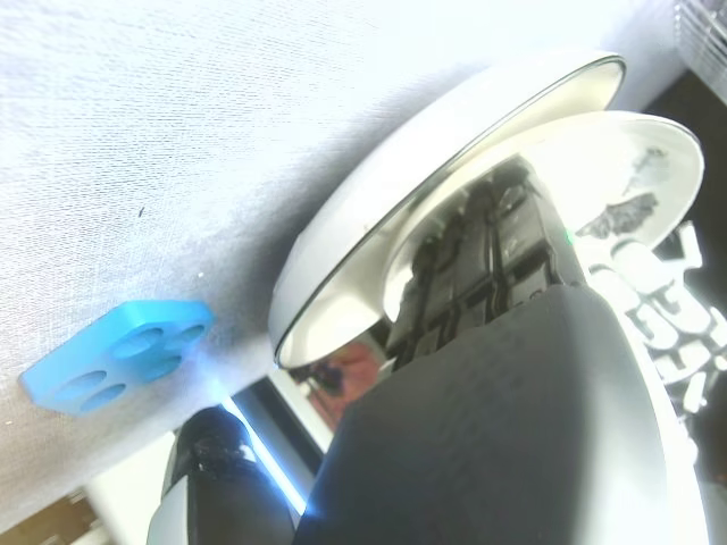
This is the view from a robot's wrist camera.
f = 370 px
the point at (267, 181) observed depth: 9.4 cm
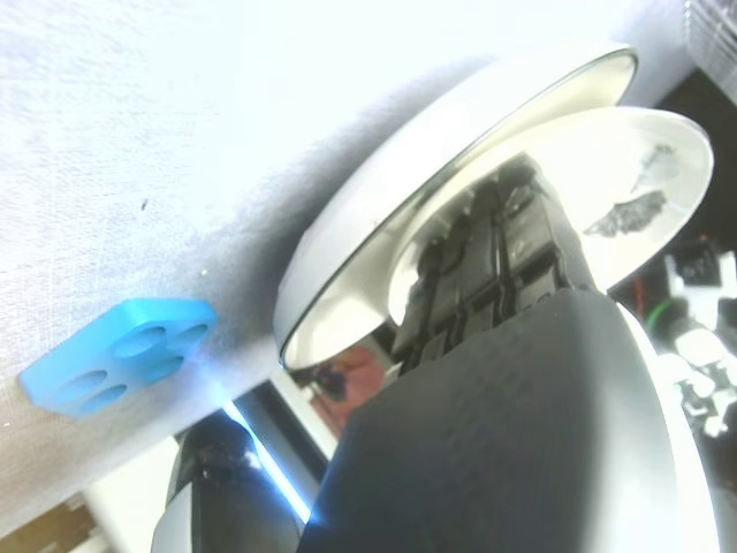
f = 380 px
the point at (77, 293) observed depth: 8.1 cm
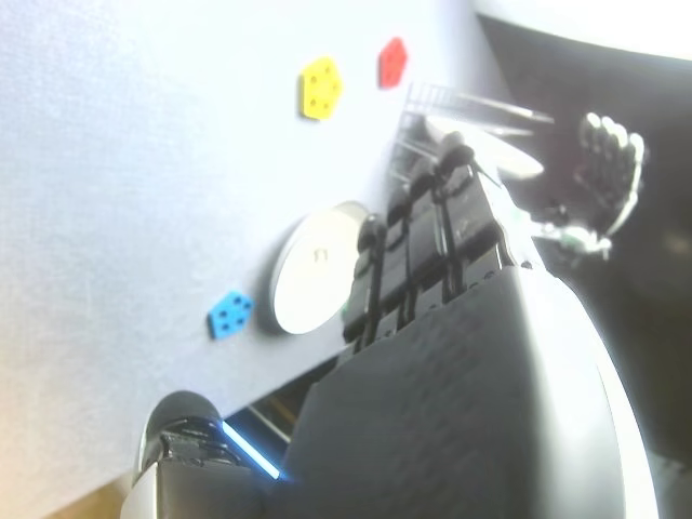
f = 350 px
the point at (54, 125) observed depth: 18.8 cm
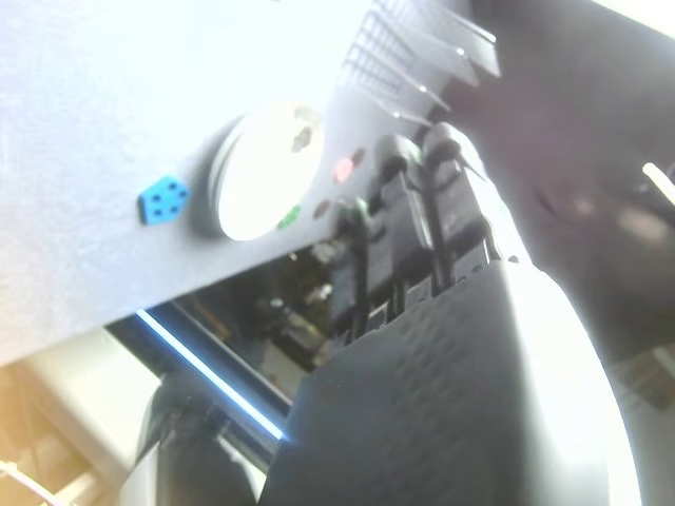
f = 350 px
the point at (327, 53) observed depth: 41.4 cm
